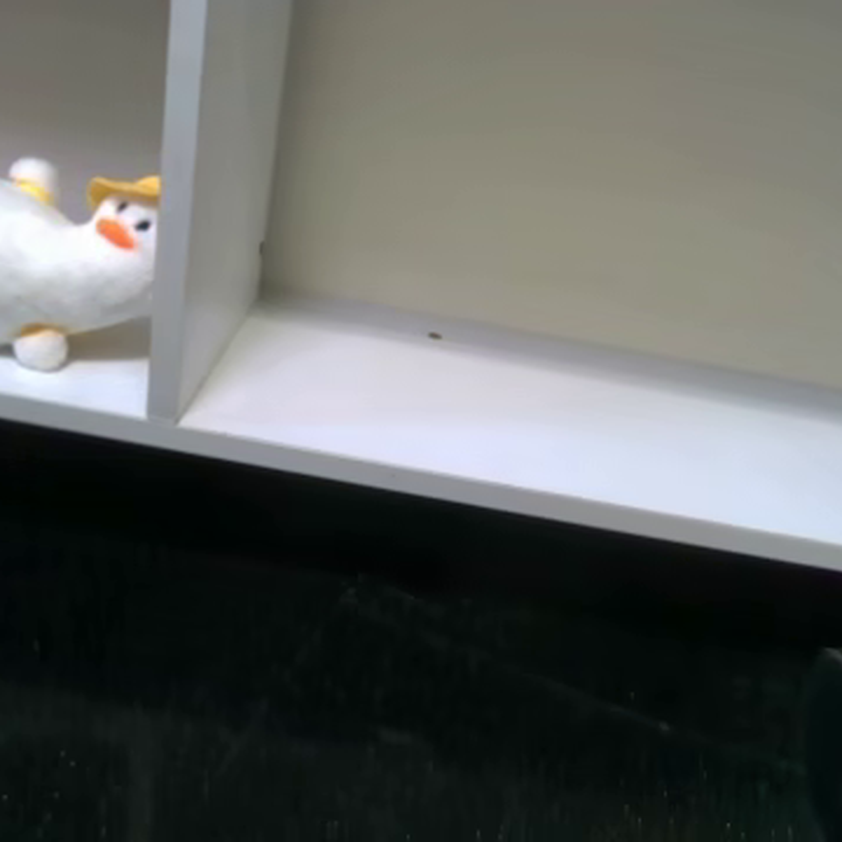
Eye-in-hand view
Swinging the camera left or right would put the white duck plush farther from the centre of view. Which is it? -> Right
If someone said the camera shows the white duck plush on the gripper's left, would you disagree or agree? -> Agree
